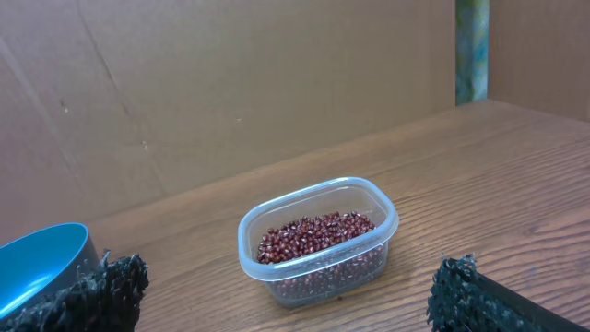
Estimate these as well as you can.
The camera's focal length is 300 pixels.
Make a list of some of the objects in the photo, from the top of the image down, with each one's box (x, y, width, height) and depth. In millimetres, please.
- clear plastic container: [238, 177, 161, 130], 275 mm
- blue bowl: [0, 223, 98, 99], 374 mm

